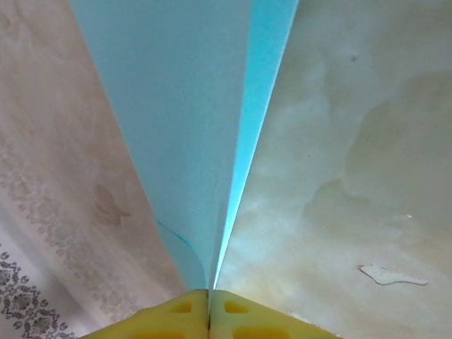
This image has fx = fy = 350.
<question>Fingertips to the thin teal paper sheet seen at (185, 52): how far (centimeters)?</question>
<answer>6.8</answer>
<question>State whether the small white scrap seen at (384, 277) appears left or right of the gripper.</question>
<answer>right</answer>
